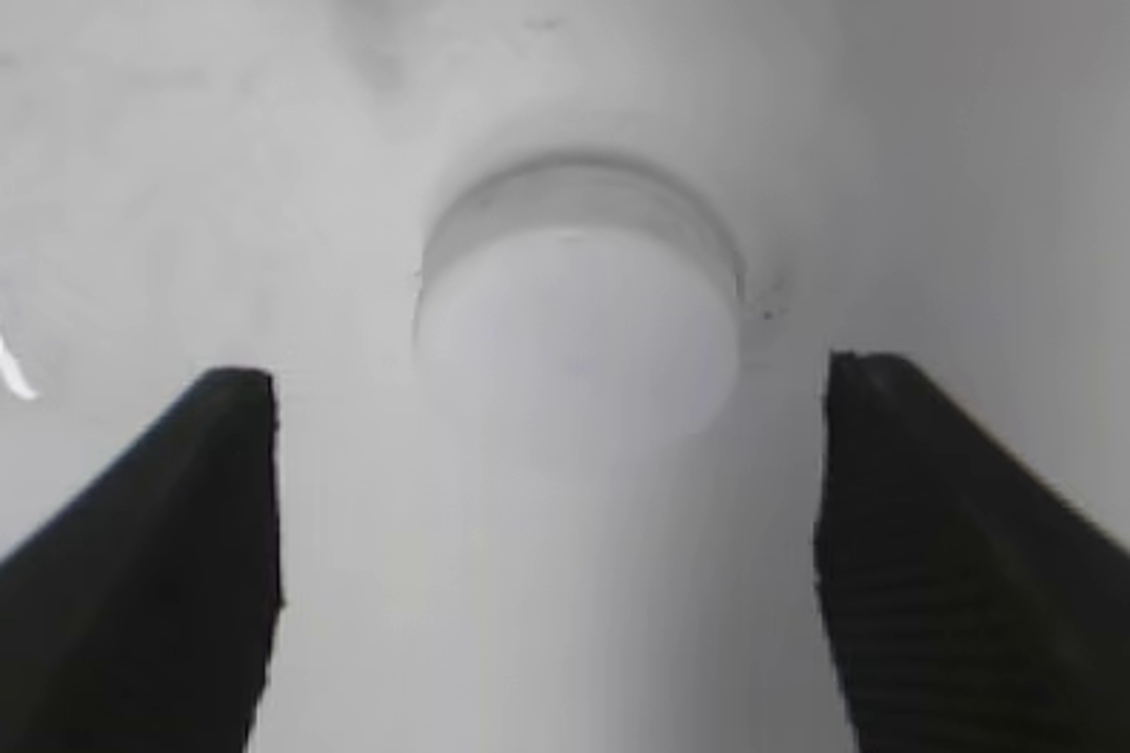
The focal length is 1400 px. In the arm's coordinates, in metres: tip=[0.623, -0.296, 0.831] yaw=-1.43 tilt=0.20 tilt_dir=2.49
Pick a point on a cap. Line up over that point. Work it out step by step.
Cap: at (580, 318)
Where the gripper would land: (600, 201)
Error right in the image ≈ -0.001 m
Error up in the image ≈ -0.014 m
Image right, in the arm's axes = (cos(yaw), sin(yaw)) = (cos(-1.43), sin(-1.43)) = (0.140, -0.990)
Image up, in the arm's axes = (-sin(yaw), cos(yaw)) = (0.990, 0.140)
Move = error right · image right + error up · image up = -0.001 · (0.140, -0.990) + (-0.014) · (0.990, 0.140) = (-0.014, -0.001) m
Goal = tip + move = (0.623, -0.296) + (-0.014, -0.001) = (0.609, -0.297) m
Distance to move = √((-0.014)² + (-0.001)²) = 0.014 m
Lined up before the move (within 0.02 m)? 0.014 < 0.02, so yes
